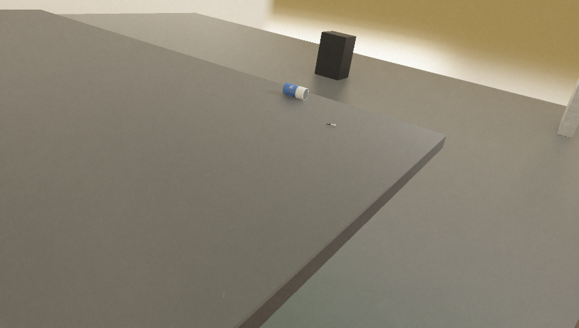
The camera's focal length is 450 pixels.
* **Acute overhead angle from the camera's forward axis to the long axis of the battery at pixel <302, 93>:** 64°
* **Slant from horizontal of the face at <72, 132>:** 0°
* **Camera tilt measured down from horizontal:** 24°
